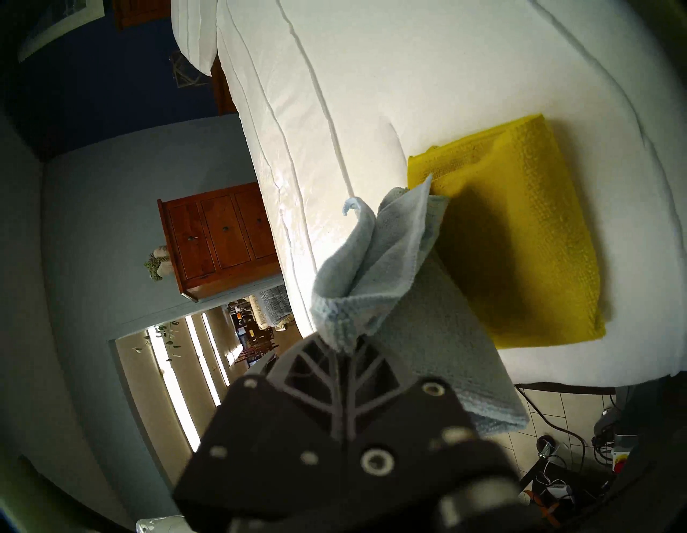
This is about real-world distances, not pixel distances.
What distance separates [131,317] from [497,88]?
2319 mm

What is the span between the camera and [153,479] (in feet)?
4.878

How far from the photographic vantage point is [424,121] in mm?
198

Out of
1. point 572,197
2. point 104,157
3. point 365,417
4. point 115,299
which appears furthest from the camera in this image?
point 104,157

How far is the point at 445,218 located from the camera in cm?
16.6

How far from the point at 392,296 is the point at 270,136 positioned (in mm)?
667

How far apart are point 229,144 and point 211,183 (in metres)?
0.438

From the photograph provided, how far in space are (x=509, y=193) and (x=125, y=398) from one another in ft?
7.957

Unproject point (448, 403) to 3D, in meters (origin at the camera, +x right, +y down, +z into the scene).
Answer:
(0.030, 0.040, 0.069)

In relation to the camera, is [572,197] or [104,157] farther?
[104,157]

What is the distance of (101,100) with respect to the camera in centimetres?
157.4

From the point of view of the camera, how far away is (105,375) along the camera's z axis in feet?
5.137

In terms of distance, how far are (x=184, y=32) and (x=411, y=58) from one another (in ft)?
4.484

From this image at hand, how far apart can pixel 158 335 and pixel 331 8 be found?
2.552 metres

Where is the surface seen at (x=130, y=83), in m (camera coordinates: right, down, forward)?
(-1.588, -1.343, 1.587)

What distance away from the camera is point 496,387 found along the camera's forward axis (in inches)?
4.45

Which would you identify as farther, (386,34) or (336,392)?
(386,34)

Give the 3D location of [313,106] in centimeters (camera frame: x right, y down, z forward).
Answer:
(-4.1, -23.6, 38.3)

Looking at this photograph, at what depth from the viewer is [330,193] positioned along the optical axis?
37.3cm

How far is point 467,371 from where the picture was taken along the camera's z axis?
0.389 ft

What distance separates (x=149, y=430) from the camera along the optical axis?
73.26 inches

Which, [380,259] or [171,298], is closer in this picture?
[380,259]

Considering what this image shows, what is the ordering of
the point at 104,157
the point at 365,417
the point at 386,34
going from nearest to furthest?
the point at 365,417, the point at 386,34, the point at 104,157
